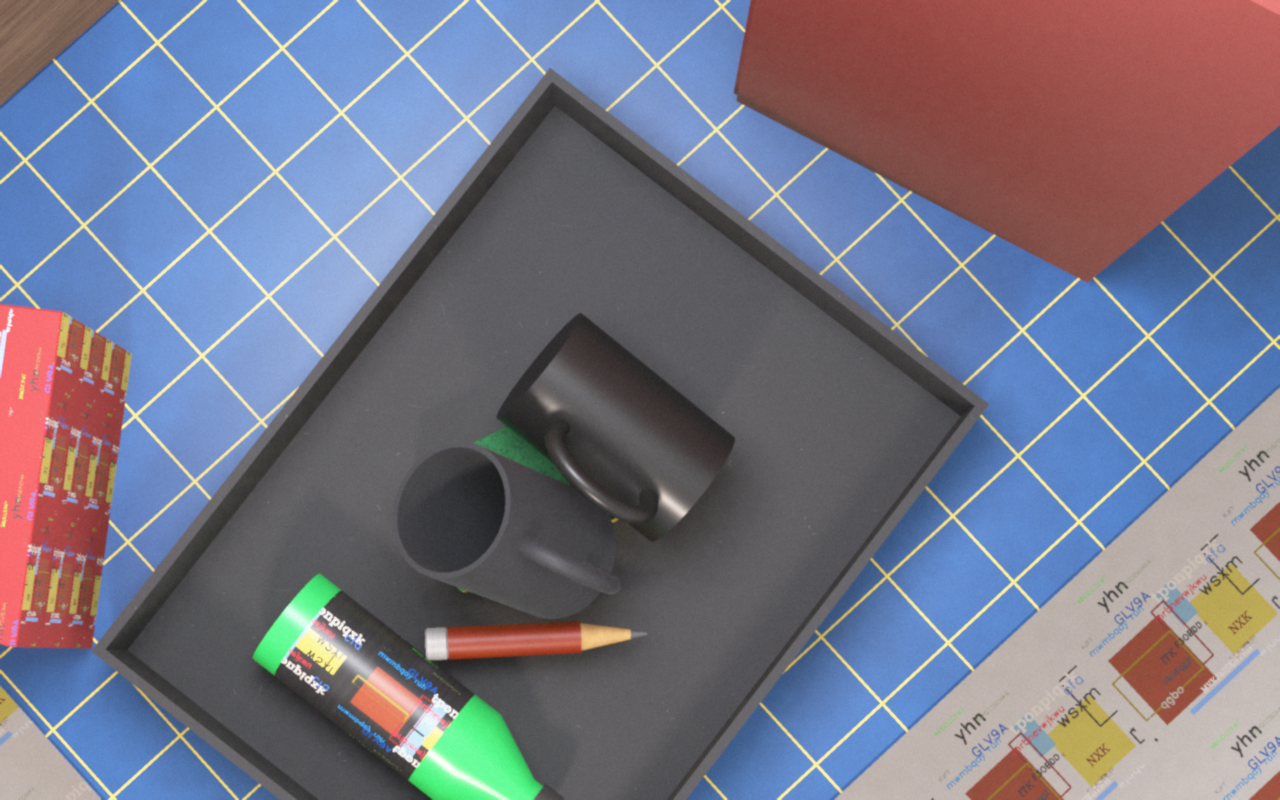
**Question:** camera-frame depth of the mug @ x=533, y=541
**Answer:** 1.55 metres.

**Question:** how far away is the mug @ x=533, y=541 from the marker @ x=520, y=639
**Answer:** 0.12 metres.

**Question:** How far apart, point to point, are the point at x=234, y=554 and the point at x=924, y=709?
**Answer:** 0.40 metres.

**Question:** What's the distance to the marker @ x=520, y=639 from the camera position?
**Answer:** 1.65 metres.

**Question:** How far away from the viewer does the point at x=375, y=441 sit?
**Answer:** 1.71 metres.

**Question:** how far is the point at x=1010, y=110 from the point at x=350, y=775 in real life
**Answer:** 0.55 metres.

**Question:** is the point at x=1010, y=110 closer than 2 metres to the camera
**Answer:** Yes.

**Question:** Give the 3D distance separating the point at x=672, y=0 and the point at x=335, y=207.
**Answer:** 0.23 metres.

